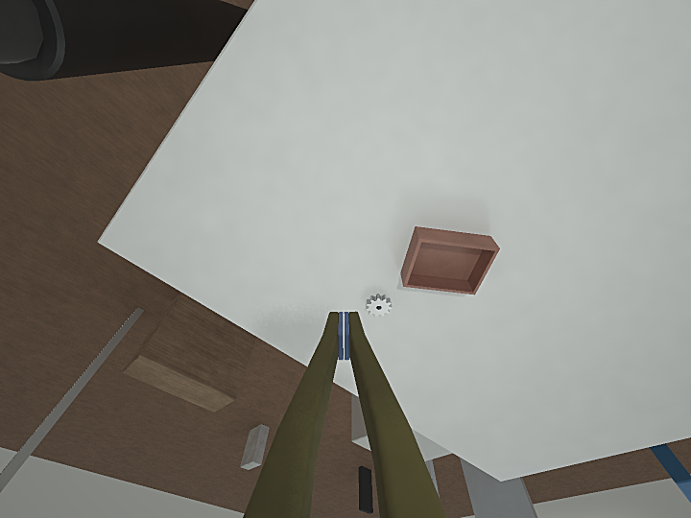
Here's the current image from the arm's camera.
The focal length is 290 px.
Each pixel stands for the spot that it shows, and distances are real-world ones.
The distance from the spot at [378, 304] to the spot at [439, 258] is 0.097 meters.
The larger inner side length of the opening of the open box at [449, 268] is 0.079 meters.
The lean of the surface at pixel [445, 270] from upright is 90 deg.
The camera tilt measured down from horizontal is 54 deg.
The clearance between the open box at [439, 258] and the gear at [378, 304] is 0.040 meters.
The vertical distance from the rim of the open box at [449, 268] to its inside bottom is 0.022 meters.
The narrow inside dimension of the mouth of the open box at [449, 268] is 0.059 meters.
